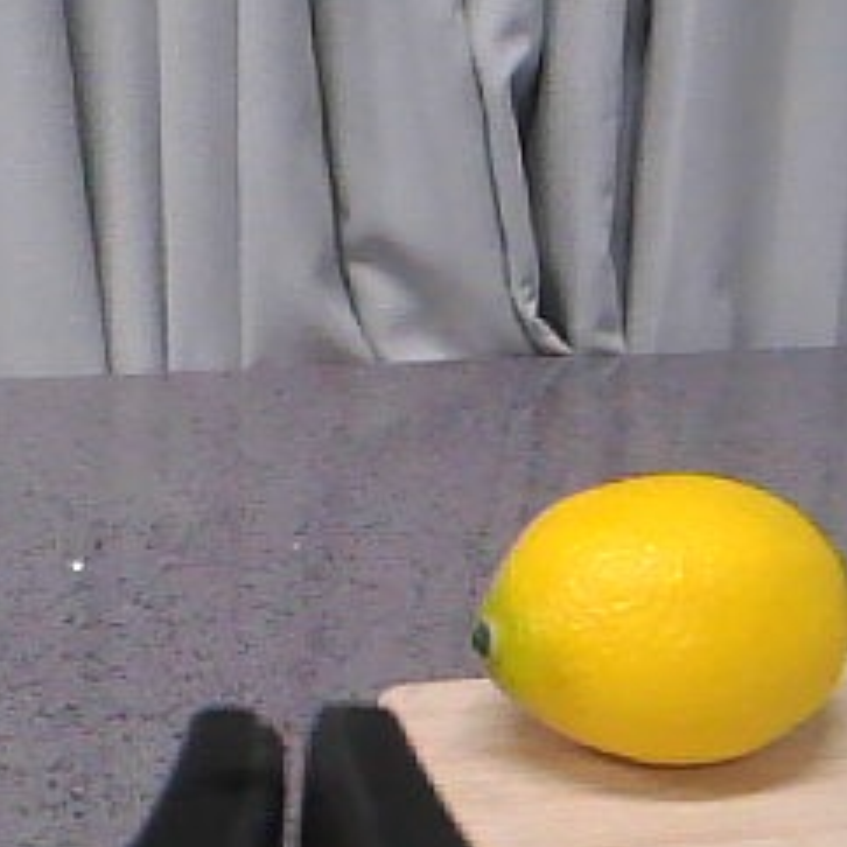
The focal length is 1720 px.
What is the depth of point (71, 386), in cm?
72.8
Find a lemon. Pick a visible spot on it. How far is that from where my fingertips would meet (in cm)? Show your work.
Where the fingertips would meet: pixel (289, 829), depth ≈ 11.6 cm
Lemon: pixel (670, 617), depth ≈ 37.0 cm
Forward = object depth - fingertip depth = 37.0 - 11.6 = 25.4 cm
Right of the fingertips ≈ 8.1 cm
Down from the fingertips ≈ 2.7 cm
Distance = √(forward² + right² + down²) = √(25.4² + 8.1² + 2.7²) = 26.8 cm
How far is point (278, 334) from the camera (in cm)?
75.0
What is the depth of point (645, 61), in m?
0.75
